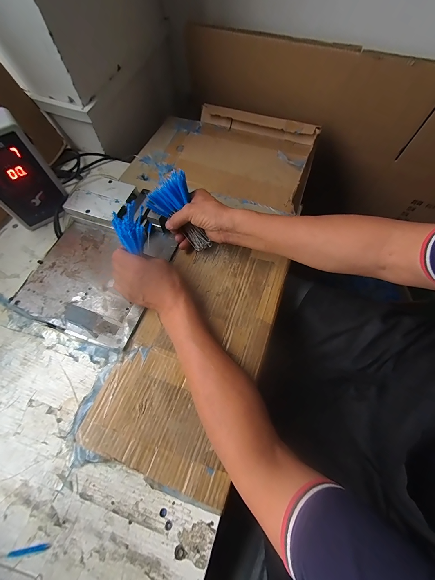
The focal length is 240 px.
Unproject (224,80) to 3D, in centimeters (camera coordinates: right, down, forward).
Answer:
(2.0, -57.4, 66.2)

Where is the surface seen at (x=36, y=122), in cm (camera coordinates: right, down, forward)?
(-41.0, -37.9, 54.6)

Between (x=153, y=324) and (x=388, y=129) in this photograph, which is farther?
(x=388, y=129)

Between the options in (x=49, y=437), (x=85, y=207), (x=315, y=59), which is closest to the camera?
(x=49, y=437)

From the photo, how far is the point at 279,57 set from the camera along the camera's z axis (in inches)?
22.00

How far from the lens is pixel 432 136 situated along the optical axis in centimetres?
57.3

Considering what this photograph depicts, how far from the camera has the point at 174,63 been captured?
0.768 metres

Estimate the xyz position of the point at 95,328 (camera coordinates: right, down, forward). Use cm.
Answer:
(-20.2, 6.3, 39.9)

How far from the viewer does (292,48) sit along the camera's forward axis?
1.751 ft

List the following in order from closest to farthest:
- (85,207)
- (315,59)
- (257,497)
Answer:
(257,497), (85,207), (315,59)

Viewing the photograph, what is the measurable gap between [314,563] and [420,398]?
196mm

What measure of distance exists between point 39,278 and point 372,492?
645 millimetres

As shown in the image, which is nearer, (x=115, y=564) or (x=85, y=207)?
(x=115, y=564)

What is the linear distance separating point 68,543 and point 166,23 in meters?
1.139

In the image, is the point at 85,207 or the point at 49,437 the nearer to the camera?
the point at 49,437

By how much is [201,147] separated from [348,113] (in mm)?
376

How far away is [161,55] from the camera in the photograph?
75.5 cm

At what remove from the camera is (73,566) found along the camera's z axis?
0.919 ft

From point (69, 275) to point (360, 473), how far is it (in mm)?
585

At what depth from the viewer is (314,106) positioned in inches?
24.56

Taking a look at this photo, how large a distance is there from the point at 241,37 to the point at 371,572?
2.870 feet

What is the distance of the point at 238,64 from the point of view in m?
0.611

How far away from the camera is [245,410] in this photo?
29.1 centimetres
